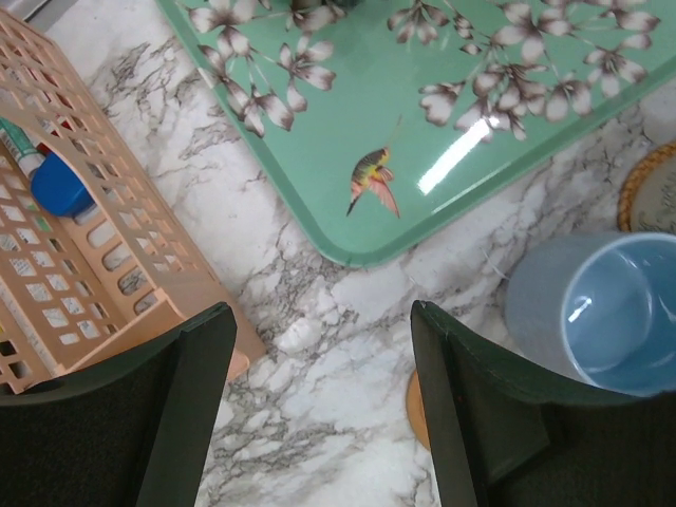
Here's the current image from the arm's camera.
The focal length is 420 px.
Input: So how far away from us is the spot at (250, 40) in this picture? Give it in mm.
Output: About 325 millimeters.
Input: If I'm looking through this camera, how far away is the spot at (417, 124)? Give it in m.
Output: It's about 0.310 meters away.
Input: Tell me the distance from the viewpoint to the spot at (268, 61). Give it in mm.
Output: Roughly 323 millimeters from the viewpoint.
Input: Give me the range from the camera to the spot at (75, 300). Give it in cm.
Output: Roughly 29.8 centimeters from the viewpoint.
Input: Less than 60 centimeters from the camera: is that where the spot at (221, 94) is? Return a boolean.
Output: true
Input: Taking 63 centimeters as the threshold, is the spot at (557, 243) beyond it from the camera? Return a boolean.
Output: false
